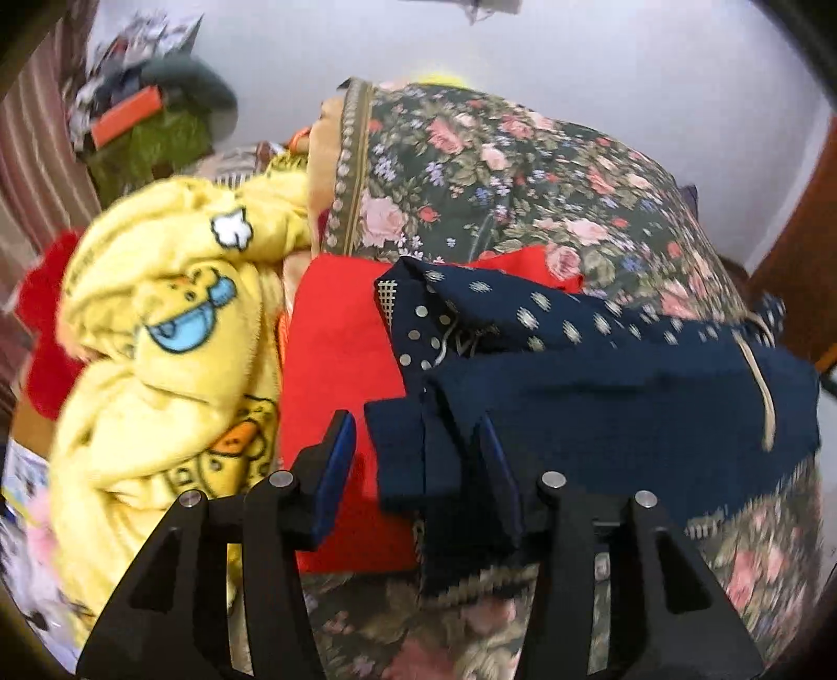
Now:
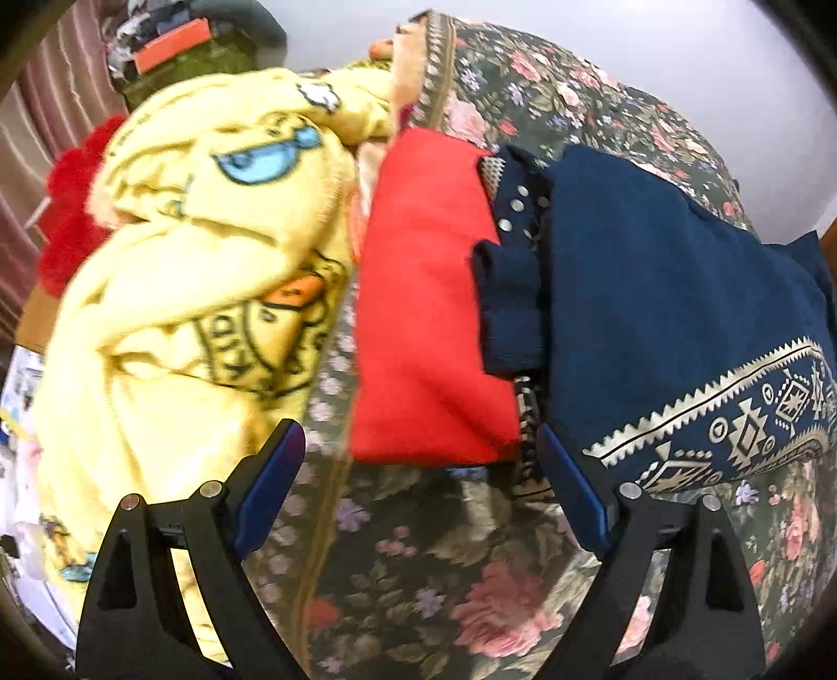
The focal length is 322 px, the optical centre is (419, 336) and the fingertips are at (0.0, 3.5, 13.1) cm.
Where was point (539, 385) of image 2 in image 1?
[427, 518]
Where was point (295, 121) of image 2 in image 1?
[208, 277]
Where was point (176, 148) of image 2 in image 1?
[119, 294]
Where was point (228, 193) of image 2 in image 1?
[164, 363]
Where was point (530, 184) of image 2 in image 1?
[429, 302]
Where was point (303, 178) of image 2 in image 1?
[222, 340]
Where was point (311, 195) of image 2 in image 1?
[231, 355]
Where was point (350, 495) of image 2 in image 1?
[304, 588]
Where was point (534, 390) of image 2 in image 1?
[424, 521]
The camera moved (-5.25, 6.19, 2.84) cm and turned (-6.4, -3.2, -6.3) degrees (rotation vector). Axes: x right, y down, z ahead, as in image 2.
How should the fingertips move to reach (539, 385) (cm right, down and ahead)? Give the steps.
Match in image 1: (427, 518)
Lens distortion: too large to triangulate
Depth ≈ 13.8 cm
Right of the camera ≈ 5.5 cm
Down from the camera ≈ 2.2 cm
Offset = (right, down, depth) - fingertips = (5.5, 2.2, 13.8) - (0.0, 3.5, 13.1) = (5.5, -1.3, 0.7) cm
Between the fingers? no
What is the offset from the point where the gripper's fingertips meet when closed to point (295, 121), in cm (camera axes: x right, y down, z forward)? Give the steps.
Match in image 1: (208, 277)
Lens distortion: too large to triangulate
Depth ≈ 16.7 cm
Right of the camera ≈ -8.3 cm
Down from the camera ≈ -14.3 cm
Offset = (right, down, depth) - fingertips = (-8.3, -14.3, 16.7) - (0.0, 3.5, 13.1) = (-8.3, -17.8, 3.6) cm
Between the fingers? no
